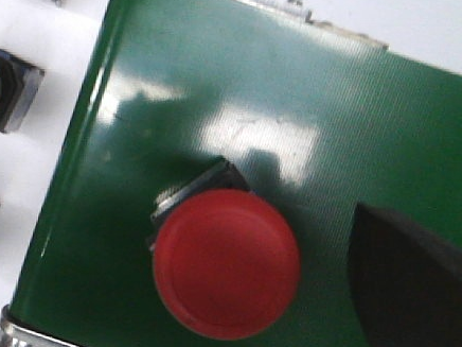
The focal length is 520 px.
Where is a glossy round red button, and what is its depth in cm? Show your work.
Position in the image: (227, 263)
Edges: (173, 211), (279, 317)
Span in the image = √((279 − 173)² + (317 − 211)²) = 150 px
Physical span ≈ 4.0 cm
Distance from the camera = focal length × physical span / span in the image = 520 × 4.0 / 150 = 13.9 cm
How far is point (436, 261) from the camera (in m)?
0.078
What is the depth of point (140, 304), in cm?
20.9
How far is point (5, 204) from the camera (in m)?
0.280
